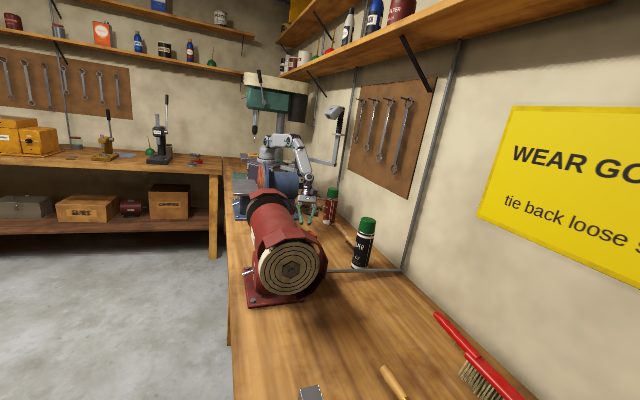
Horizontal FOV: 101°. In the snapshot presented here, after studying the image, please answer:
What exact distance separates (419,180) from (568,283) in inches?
20.00

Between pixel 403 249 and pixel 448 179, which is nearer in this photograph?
pixel 448 179

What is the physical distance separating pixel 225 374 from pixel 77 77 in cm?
262.8

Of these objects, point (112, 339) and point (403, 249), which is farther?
point (112, 339)

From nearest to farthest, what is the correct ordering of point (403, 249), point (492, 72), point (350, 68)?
point (492, 72) < point (403, 249) < point (350, 68)

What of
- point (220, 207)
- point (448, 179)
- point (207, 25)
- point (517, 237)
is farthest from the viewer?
point (220, 207)

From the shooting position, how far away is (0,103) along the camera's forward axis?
2128 mm

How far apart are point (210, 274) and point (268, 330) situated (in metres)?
1.832

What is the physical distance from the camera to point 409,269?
101.2 cm

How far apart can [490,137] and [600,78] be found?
231 millimetres

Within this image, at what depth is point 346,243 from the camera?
4.026 feet

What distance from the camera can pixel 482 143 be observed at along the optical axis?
29.15 inches

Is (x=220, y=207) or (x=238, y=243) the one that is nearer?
(x=238, y=243)

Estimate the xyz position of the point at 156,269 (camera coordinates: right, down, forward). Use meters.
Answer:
(-1.397, 0.594, 2.260)

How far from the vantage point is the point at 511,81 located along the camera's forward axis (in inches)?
26.37

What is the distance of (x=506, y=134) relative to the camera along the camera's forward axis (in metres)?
0.674

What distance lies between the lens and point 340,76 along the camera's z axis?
1.624 m

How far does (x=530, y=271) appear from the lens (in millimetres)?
621

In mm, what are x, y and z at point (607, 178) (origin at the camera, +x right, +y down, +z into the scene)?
(541, -40, 497)

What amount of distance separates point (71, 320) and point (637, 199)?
2551 mm

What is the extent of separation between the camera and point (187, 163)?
2.214 metres

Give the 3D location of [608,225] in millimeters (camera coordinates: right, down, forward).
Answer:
(540, 48, 495)

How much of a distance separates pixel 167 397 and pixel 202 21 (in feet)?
8.755
